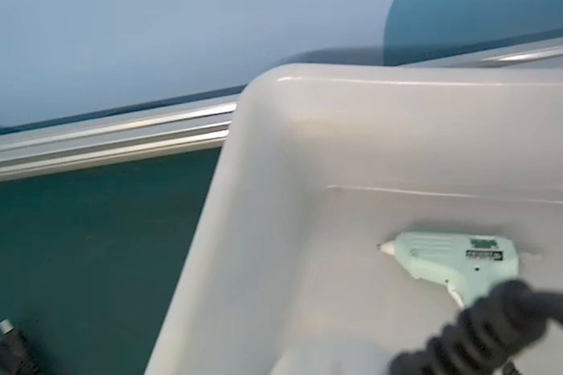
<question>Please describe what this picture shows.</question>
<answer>A pale mint glue gun lies in a white bin on a dark green surface, with a dark coiled cable in the foreground and a metallic rail behind.</answer>
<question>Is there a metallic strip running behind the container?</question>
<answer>Yes, there is.</answer>
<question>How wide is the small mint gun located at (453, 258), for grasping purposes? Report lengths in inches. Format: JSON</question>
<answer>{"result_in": 1.7}</answer>
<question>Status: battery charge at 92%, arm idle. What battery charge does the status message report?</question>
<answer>The reported battery charge is 92%.</answer>
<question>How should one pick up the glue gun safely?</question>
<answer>By its handle, avoiding the nozzle.</answer>
